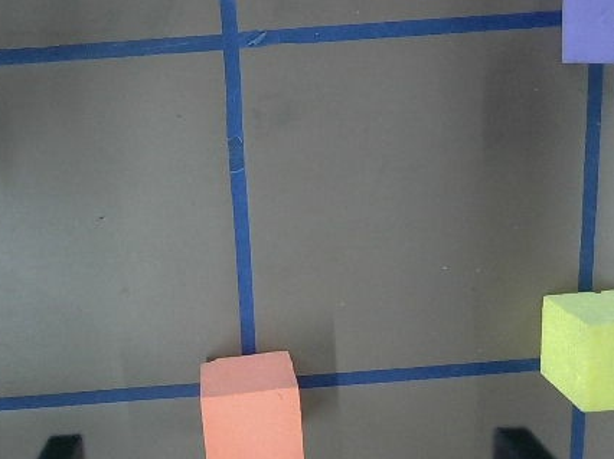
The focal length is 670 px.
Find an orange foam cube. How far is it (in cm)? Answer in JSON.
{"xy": [250, 393], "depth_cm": 40.9}
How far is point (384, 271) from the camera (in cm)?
45.7
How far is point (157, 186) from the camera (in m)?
0.442
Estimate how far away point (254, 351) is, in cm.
46.6
